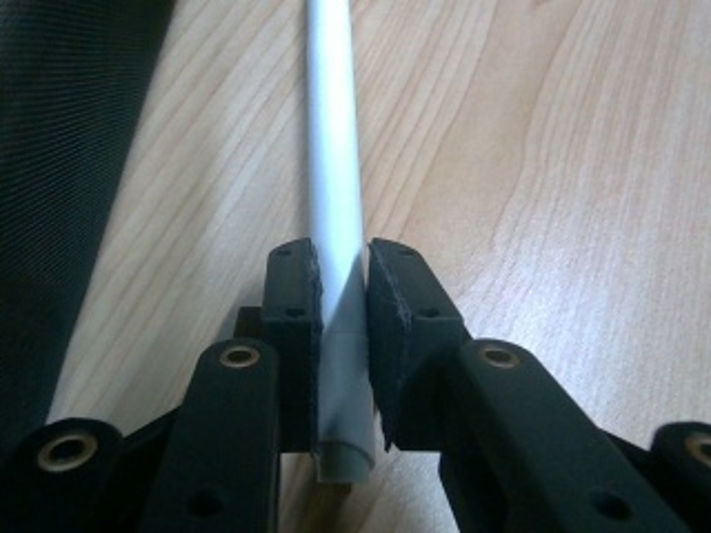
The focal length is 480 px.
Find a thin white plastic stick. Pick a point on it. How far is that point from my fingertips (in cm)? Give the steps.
Where the fingertips would meet: pixel (336, 299), depth ≈ 11.4 cm
Thin white plastic stick: pixel (332, 167), depth ≈ 10.3 cm
Forward = object depth - fingertip depth = 10.3 - 11.4 = -1.1 cm
Right of the fingertips ≈ -0.2 cm
Down from the fingertips ≈ -2.9 cm
Straight-line distance = sqrt(forward^2 + right^2 + down^2) = sqrt((-1.1)^2 + (-0.2)^2 + (-2.9)^2) = 3.1 cm
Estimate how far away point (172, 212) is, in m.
0.124
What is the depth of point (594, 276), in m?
0.118
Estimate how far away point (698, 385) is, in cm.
10.7
